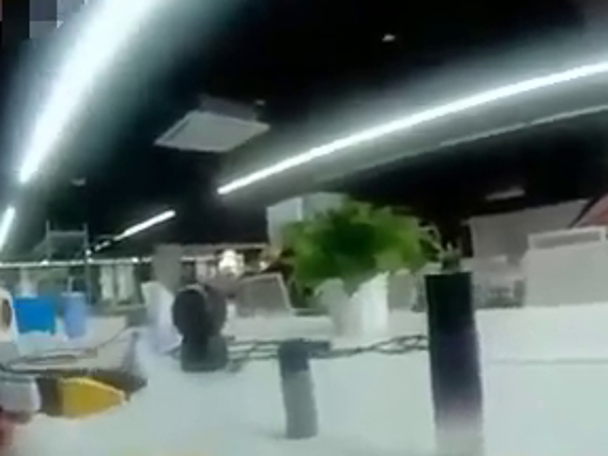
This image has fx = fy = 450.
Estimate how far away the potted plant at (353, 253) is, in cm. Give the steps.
Real size ≈ 25.9 cm
Endpoints: (322, 300), (385, 208)
Size in the image = sqrt((385 - 322)^2 + (300 - 208)^2) = 112 px
Distance from the camera = focal length * real size / size in the image = 450 * 25.9 / 112 = 104.1 cm
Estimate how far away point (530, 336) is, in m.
0.70
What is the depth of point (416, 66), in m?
3.46
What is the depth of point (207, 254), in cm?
513.4
